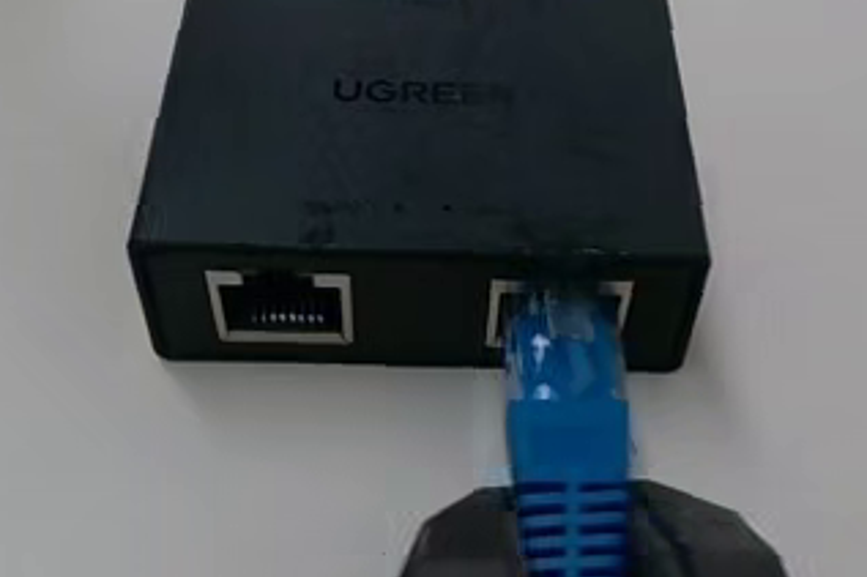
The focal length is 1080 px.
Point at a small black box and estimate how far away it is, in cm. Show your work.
Position in the image: (417, 149)
Endpoints: (148, 159), (695, 174)
Span in the image = √((695 - 148)² + (174 - 159)²) = 547 px
Actual span ≈ 5.4 cm
Depth = focal length · actual span / span in the image = 1080 · 5.4 / 547 = 10.7 cm
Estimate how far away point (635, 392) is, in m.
0.115
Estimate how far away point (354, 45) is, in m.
0.117
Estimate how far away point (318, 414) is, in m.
0.111
